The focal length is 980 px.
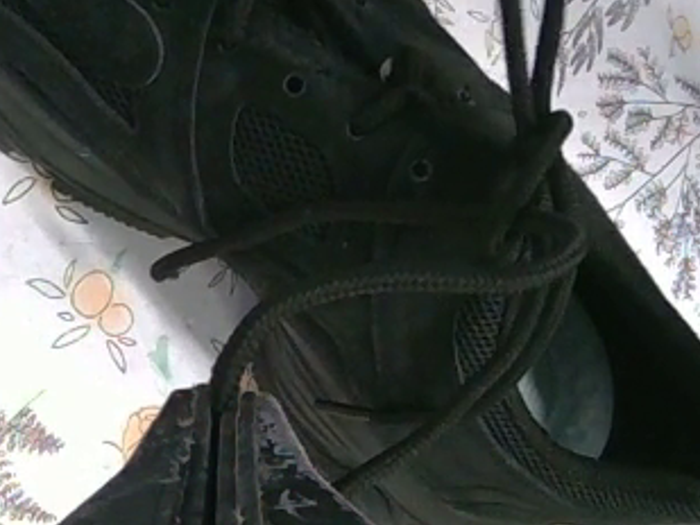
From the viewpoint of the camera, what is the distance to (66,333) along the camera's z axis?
250 millimetres

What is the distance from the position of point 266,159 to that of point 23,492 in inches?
4.47

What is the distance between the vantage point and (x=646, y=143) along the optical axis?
39.3 cm

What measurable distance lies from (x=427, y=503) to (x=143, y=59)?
148mm

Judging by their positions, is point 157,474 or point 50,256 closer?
point 157,474

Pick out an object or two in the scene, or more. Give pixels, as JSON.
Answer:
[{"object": "thin black lace", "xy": [388, 279]}]

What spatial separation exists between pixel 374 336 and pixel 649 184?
20.1cm

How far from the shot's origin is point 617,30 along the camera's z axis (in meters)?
0.381

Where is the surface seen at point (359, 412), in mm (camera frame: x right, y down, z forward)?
(2, 38, 247)

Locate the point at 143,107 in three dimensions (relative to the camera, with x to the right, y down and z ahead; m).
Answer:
(-0.042, -0.032, 0.197)

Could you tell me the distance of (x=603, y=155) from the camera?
378 mm

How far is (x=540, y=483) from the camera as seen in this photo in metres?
0.242

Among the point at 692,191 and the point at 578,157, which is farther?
the point at 692,191

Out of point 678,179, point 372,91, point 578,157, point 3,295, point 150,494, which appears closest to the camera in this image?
point 150,494

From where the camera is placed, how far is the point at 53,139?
221 millimetres

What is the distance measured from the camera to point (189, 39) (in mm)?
190

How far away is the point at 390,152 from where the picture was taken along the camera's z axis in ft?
0.659

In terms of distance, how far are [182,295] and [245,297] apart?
0.81 inches
